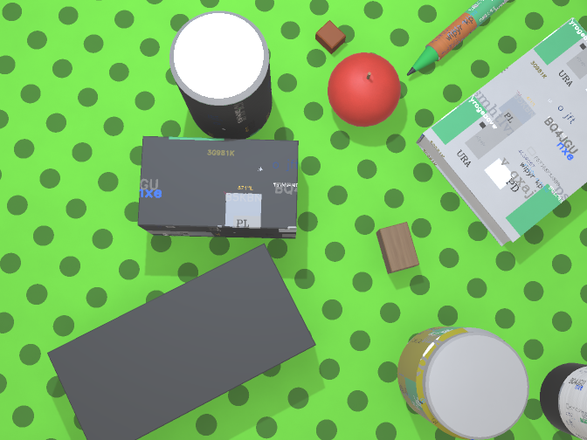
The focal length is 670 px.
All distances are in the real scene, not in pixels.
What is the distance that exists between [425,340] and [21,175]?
373 millimetres

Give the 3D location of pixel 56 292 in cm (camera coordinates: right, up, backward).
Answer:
(-20.2, -6.2, -58.0)

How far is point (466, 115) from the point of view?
0.574 m

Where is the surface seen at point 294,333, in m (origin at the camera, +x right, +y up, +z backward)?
(0.001, -0.088, -0.524)

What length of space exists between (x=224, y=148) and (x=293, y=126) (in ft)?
0.305

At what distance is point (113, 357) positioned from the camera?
20.47 inches

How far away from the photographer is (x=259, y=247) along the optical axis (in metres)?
0.533

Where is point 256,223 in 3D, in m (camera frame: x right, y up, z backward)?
(-0.029, -0.002, -0.525)

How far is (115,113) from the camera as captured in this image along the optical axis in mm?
604

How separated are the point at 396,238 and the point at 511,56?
0.210m

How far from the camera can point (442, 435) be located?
0.565 meters

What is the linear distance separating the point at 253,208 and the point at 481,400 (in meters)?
0.220

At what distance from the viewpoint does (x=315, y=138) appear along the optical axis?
0.602 meters

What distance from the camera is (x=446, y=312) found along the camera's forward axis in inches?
22.85

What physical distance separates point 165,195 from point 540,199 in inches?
12.28

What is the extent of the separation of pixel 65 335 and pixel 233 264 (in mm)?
165

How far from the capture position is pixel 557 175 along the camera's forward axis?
1.861 feet

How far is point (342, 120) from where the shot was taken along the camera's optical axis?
1.985 feet
